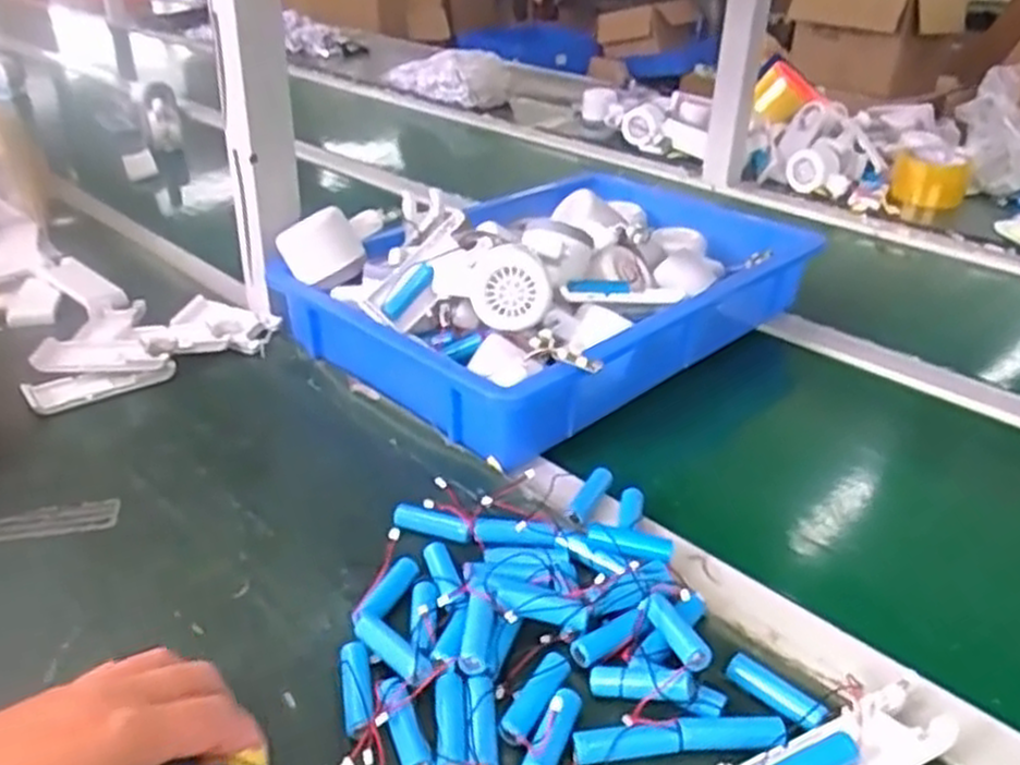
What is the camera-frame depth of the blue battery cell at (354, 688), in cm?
41.0
